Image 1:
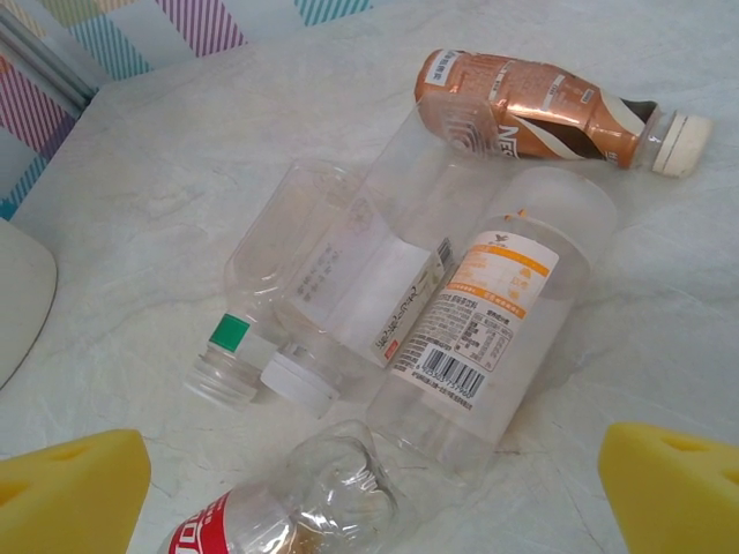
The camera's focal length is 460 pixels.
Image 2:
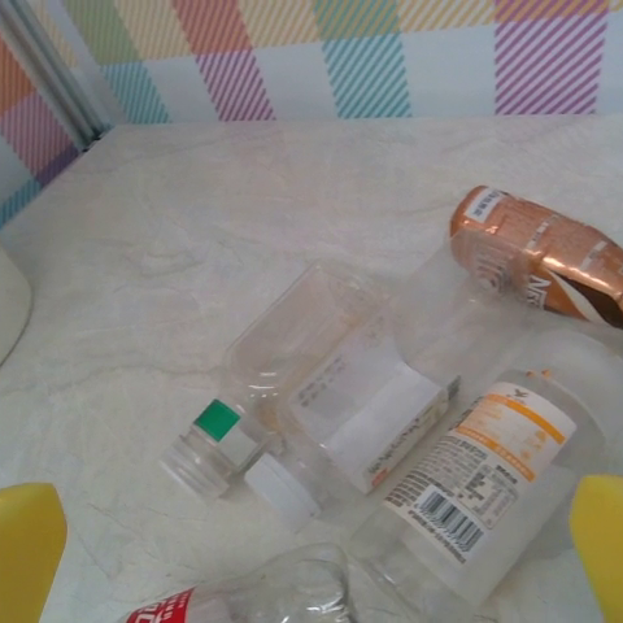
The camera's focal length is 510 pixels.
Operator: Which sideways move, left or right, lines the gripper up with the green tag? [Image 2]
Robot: Left.
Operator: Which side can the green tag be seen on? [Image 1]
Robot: Left.
